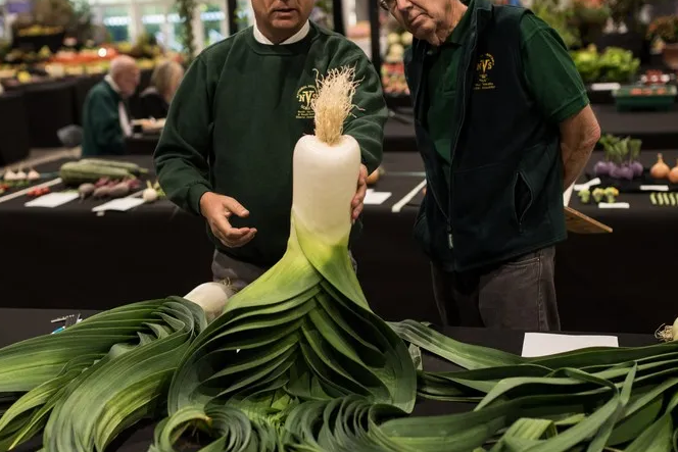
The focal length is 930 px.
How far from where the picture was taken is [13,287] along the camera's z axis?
4.04 metres

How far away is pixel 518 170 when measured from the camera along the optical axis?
2.24 meters

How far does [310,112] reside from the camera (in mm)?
2205

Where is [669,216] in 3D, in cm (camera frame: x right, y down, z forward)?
(113, -3, 321)

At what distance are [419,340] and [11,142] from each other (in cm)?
816

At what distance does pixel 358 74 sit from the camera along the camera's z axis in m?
2.21

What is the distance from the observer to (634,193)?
3.53m

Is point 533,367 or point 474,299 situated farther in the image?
point 474,299

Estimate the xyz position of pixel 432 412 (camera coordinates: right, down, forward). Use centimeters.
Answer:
(15, 31, 154)

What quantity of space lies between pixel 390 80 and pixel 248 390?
17.3 feet

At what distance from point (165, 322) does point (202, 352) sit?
291 mm

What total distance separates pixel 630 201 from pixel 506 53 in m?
1.41

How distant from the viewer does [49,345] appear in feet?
5.57

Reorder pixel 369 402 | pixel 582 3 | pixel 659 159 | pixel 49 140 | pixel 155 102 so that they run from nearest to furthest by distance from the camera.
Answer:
1. pixel 369 402
2. pixel 659 159
3. pixel 155 102
4. pixel 582 3
5. pixel 49 140

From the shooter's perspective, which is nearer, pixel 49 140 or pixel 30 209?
pixel 30 209

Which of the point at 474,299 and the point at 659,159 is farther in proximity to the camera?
the point at 659,159

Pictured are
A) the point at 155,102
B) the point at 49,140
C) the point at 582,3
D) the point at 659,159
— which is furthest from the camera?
the point at 49,140

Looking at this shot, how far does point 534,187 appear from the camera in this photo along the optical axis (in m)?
2.21

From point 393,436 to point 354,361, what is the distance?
0.59 ft

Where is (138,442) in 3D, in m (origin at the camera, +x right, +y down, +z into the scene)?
(-0.32, 0.34, 1.47)

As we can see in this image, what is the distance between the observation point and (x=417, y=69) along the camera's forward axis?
231 centimetres

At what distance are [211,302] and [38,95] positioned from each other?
8928mm

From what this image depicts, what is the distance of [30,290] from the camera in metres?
4.02
